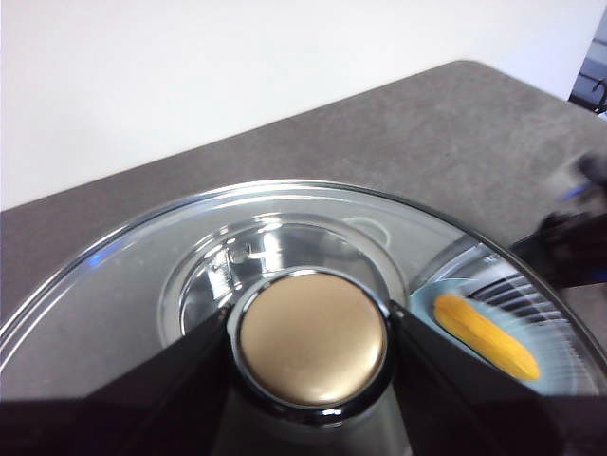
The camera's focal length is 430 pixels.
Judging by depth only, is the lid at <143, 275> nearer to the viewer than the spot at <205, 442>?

nope

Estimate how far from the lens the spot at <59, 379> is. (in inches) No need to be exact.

6 inches

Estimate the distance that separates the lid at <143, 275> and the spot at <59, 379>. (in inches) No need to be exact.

2 inches

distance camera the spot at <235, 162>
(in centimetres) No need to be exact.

80 centimetres

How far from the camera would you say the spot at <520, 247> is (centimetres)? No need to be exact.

43 centimetres

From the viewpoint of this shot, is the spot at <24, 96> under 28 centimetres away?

nope

